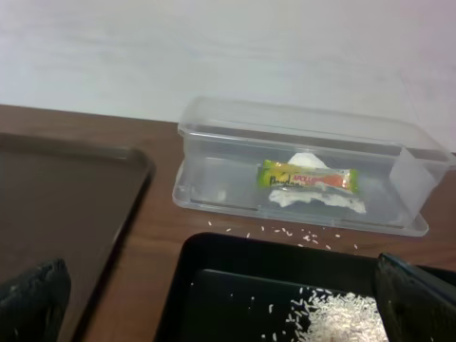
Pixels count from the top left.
With the gripper as reference, the brown tray located at (26,199) sits to the left.
